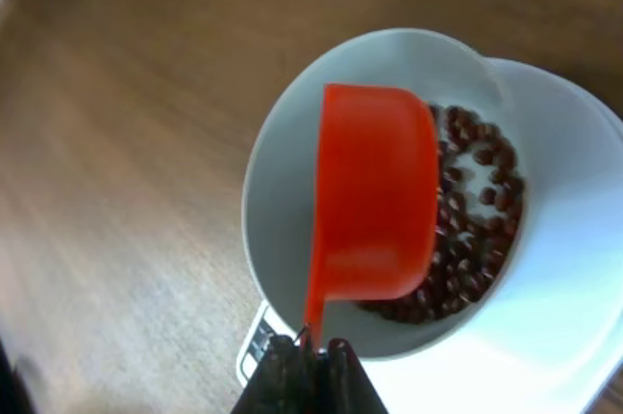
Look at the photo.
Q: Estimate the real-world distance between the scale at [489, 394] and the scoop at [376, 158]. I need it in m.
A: 0.118 m.
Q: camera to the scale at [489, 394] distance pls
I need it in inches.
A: 7.4 in.
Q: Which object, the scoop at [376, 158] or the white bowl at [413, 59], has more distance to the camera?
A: The white bowl.
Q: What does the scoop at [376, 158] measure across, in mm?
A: 31 mm.
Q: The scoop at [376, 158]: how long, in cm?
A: 5.9 cm.
